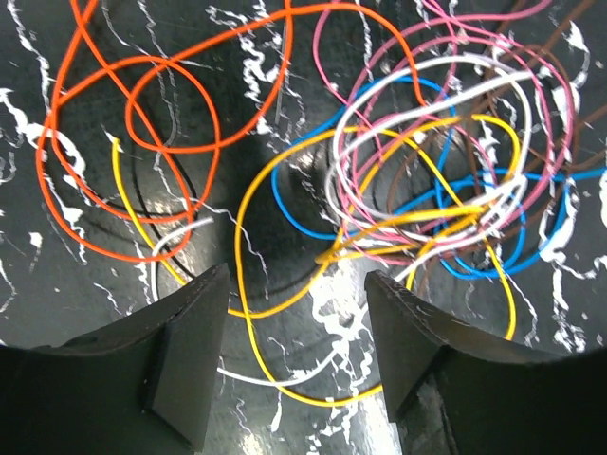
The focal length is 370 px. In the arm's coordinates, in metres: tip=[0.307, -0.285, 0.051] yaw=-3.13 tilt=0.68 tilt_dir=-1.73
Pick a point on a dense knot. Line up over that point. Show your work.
Dense knot: pixel (446, 191)
Going straight down, the gripper lands at: (290, 254)
Offset right in the picture ≈ 0.079 m
Offset up in the picture ≈ 0.032 m
Picture right, in the arm's axes = (cos(yaw), sin(yaw)) = (cos(-3.13), sin(-3.13)) = (-1.000, -0.012)
Picture up, in the arm's axes = (-sin(yaw), cos(yaw)) = (0.012, -1.000)
Move = offset right × picture right + offset up × picture up = 0.079 × (-1.000, -0.012) + 0.032 × (0.012, -1.000) = (-0.079, -0.033) m
Goal = tip + move = (0.307, -0.285) + (-0.079, -0.033) = (0.228, -0.318) m
Distance to move = √((-0.079)² + (-0.033)²) = 0.086 m
Lined up to begin with (within 0.02 m)? 0.086 ≥ 0.02, so no
